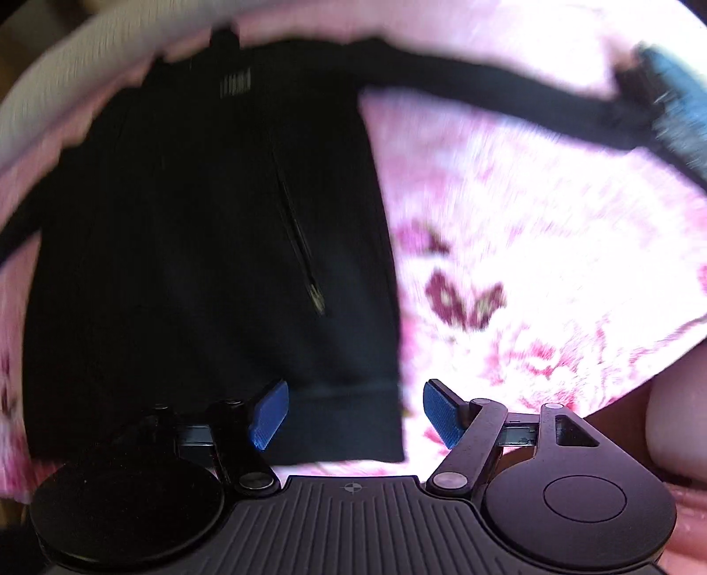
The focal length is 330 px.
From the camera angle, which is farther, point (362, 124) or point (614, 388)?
point (362, 124)

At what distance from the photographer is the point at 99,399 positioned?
9.60 inches

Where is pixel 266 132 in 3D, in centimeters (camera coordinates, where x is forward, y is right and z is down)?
(31.3, -9.0, -18.2)

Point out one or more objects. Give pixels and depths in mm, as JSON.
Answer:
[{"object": "jacket", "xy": [199, 230], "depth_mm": 283}, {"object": "bedspread", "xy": [530, 230], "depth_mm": 260}]

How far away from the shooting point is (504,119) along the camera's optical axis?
0.298 m

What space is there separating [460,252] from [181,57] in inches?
22.29

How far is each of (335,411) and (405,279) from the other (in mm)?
115

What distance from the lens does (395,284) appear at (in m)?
0.259

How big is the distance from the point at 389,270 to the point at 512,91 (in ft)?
0.968

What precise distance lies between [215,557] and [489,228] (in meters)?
0.288

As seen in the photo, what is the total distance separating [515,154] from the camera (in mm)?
284

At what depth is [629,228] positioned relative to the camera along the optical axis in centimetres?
24.8

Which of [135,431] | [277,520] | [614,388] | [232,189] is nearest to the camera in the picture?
[277,520]

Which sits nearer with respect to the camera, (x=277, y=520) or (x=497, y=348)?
(x=277, y=520)

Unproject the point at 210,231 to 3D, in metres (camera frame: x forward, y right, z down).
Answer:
(0.282, -0.129, -0.066)

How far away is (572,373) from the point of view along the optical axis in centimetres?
22.2

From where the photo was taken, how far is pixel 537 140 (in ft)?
0.939

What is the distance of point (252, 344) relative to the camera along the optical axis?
24.9 centimetres
